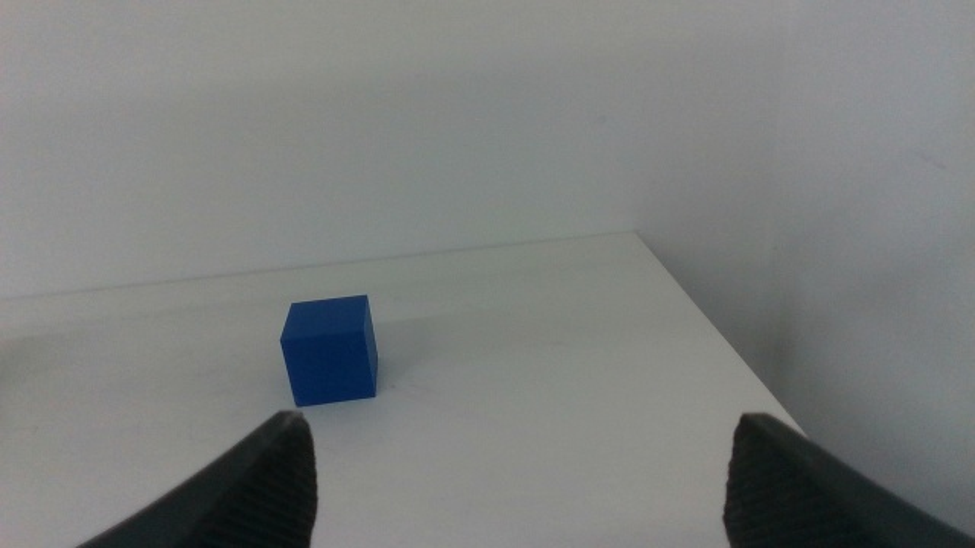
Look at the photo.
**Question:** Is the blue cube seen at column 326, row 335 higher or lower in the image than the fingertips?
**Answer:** In the image, the blue cube seen at column 326, row 335 appears higher than the fingertips.

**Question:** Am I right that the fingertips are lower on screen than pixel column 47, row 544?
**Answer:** No.

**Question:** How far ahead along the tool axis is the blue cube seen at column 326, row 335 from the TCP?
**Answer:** Around 287 millimetres to go.

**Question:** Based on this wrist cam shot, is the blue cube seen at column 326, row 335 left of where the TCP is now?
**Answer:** yes

